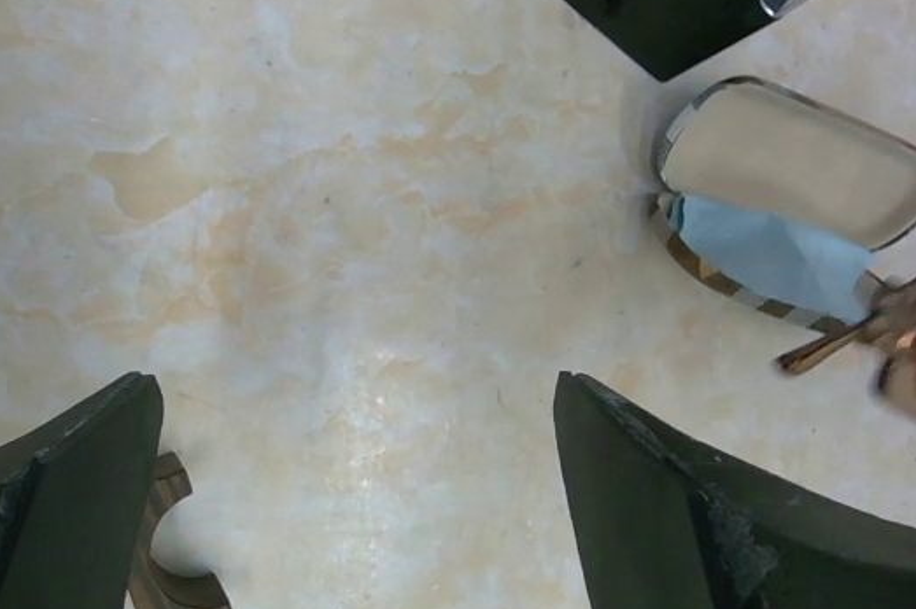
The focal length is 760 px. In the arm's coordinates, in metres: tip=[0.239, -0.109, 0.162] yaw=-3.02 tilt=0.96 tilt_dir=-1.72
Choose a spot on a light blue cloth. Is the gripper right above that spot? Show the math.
Light blue cloth: pixel (773, 252)
Spot straight below the gripper: (213, 360)
Offset right in the picture ≈ 0.240 m
Offset up in the picture ≈ 0.047 m
Picture right, in the arm's axes = (cos(yaw), sin(yaw)) = (cos(-3.02), sin(-3.02)) = (-0.993, -0.121)
Picture up, in the arm's axes = (-sin(yaw), cos(yaw)) = (0.121, -0.993)
Move = offset right × picture right + offset up × picture up = 0.240 × (-0.993, -0.121) + 0.047 × (0.121, -0.993) = (-0.233, -0.076) m
Target = tip + move = (0.239, -0.109) + (-0.233, -0.076) = (0.006, -0.185) m
Length of the move = √((-0.233)² + (-0.076)²) = 0.245 m
Lined up (within 0.02 m)? 0.245 ≥ 0.02, so no
